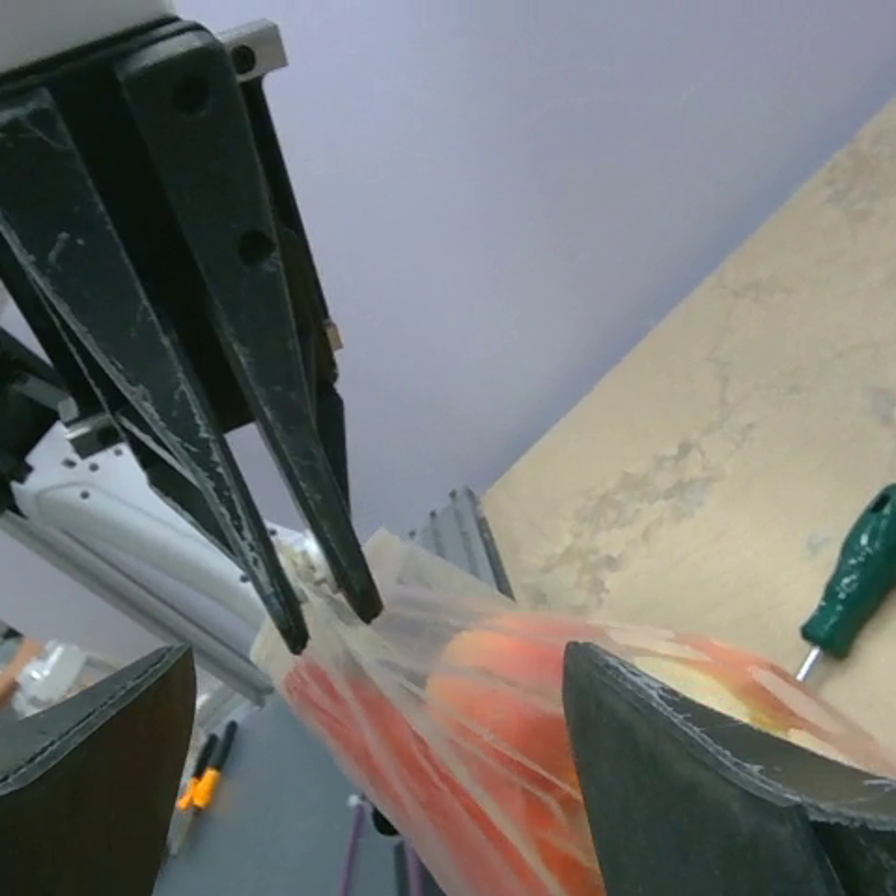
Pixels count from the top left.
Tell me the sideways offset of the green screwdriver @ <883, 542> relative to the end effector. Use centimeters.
23.2cm right
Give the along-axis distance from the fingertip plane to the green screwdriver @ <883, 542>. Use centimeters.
~15.9cm
